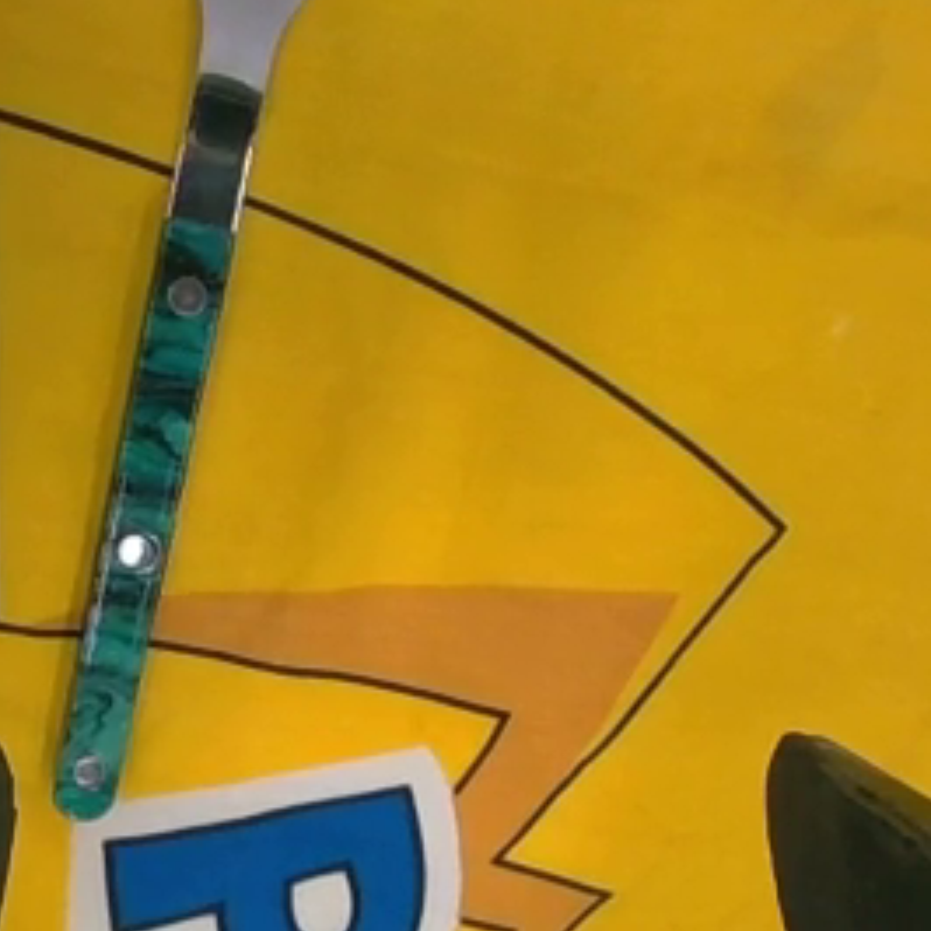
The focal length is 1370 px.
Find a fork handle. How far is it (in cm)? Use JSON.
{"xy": [197, 246], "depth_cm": 22.5}
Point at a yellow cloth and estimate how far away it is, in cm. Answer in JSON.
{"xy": [929, 166], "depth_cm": 25.2}
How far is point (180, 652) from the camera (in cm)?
26.1
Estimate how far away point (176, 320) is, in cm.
22.9
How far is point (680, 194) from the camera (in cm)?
24.5
